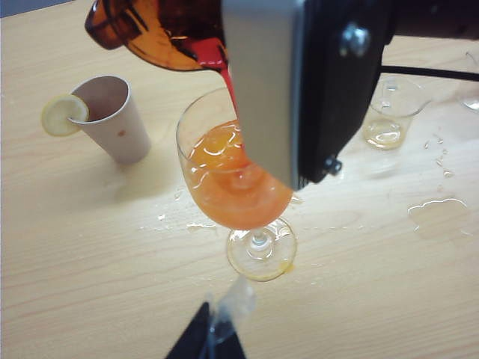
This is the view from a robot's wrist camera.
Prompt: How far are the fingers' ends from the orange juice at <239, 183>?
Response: Roughly 11.2 centimeters.

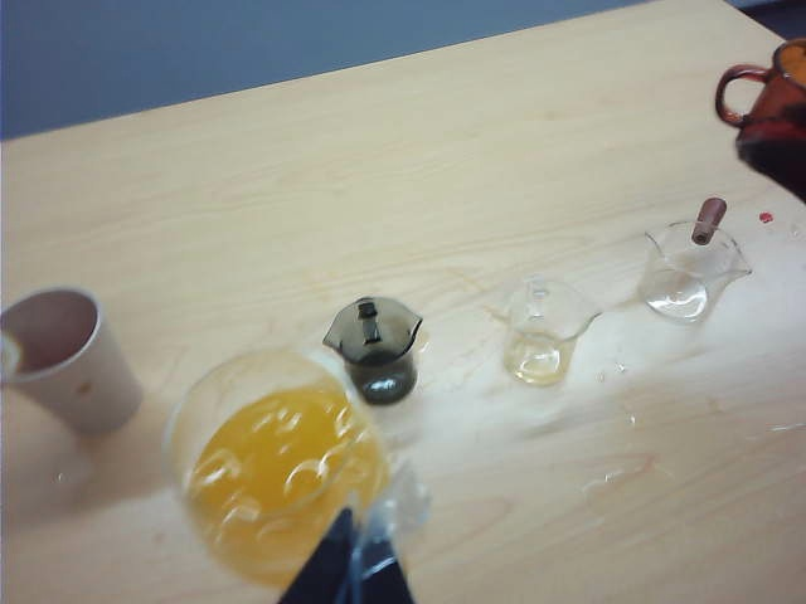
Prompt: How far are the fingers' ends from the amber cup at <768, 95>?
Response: Roughly 34.9 centimeters.

